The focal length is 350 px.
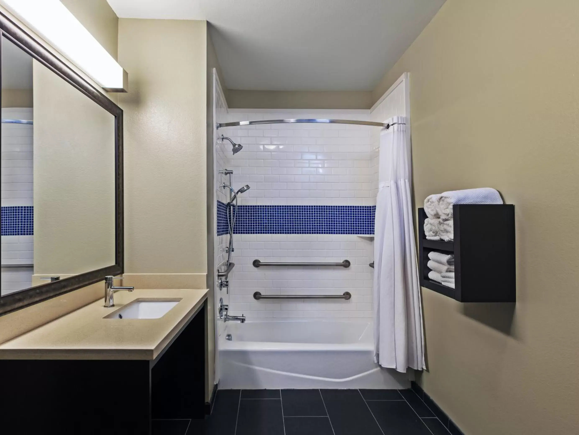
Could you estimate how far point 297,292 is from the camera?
3439 millimetres

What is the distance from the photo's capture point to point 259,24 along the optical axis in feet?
7.45

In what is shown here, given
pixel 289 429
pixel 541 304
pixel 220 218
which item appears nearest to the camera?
pixel 541 304

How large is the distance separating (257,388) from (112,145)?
77.0 inches

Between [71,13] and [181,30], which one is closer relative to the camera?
[71,13]

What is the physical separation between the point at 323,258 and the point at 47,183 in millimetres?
2463

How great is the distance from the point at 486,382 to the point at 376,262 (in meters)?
1.08

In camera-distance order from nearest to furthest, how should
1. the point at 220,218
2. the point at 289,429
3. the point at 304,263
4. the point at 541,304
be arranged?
the point at 541,304 → the point at 289,429 → the point at 220,218 → the point at 304,263

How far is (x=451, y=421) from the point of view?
6.63 feet

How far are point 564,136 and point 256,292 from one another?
274 centimetres

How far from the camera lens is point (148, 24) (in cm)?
221

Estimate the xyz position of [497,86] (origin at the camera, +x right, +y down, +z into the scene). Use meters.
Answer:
(0.95, -0.60, 1.57)

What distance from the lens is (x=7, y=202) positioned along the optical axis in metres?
1.26

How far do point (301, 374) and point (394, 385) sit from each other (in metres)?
0.70

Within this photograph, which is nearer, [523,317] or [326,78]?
[523,317]

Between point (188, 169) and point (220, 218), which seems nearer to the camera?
point (188, 169)

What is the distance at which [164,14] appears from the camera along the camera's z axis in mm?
2162

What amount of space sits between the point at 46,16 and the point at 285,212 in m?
2.37

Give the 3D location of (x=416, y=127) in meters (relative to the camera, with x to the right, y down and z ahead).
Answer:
(0.90, -0.64, 2.45)

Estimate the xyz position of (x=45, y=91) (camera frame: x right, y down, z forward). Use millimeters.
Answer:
(-1031, -531, 1472)

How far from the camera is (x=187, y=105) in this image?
87.1 inches

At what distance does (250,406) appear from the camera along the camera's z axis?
7.69ft

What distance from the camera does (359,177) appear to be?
137 inches
